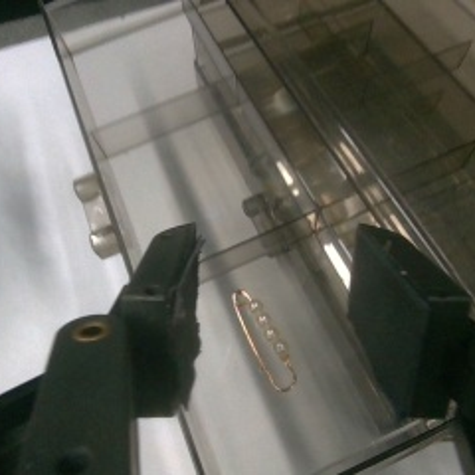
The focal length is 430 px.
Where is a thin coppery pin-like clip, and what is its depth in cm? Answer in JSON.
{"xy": [246, 305], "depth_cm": 22.1}
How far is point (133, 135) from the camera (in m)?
0.182
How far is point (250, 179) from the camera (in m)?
0.252
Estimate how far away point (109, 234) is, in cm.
15.2
